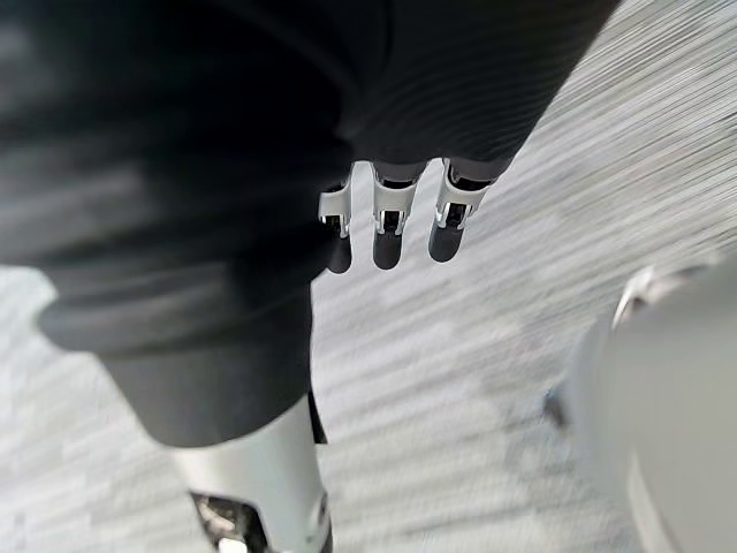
Input: Can you tell me which is farther away, the point at x=120, y=480 or the point at x=613, y=30?
Output: The point at x=120, y=480.
Input: How far away does the point at x=605, y=287 sit from the point where this was shot?
Output: 50.4 centimetres.
Input: Based on this photo, what's the distance between the point at x=294, y=285 and the point at x=127, y=429?
Output: 108.0 centimetres.
